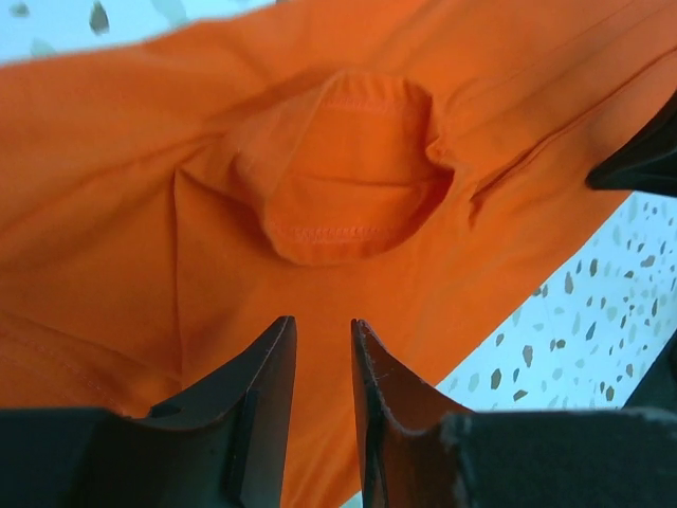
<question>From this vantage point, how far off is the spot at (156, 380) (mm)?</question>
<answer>173</answer>
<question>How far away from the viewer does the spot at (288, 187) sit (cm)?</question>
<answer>18.9</answer>
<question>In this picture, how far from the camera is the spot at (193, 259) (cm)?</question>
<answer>17.2</answer>
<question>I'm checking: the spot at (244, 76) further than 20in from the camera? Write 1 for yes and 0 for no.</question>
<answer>0</answer>
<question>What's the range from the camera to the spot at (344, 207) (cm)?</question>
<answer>20.4</answer>
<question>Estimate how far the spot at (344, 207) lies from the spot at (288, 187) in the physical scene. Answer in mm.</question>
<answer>31</answer>
